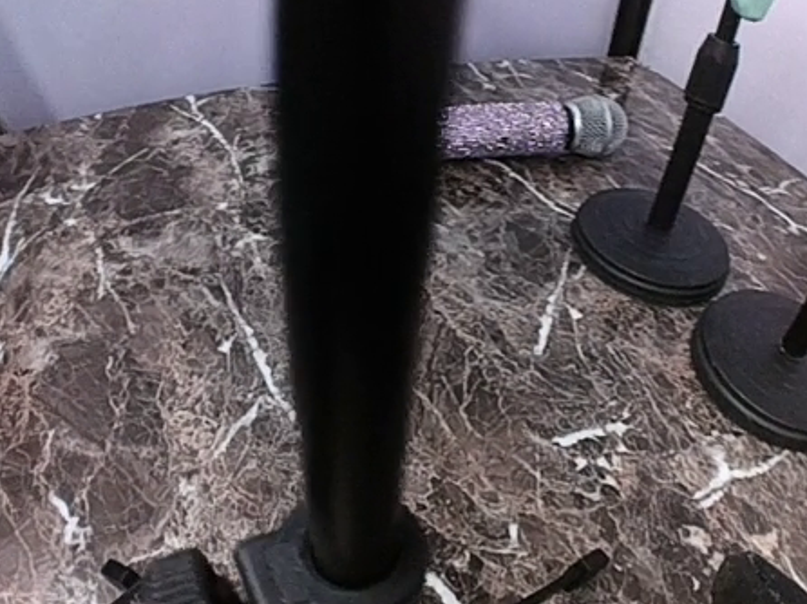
Which way should the camera turn, left or right, for the glittery microphone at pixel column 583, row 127 to leave the frame before whatever is at the centre of the current view does?
Answer:
Left
Which gripper side, left or right, should face away from the glittery microphone for a sideways push, as the camera sees it?
Answer:
Left
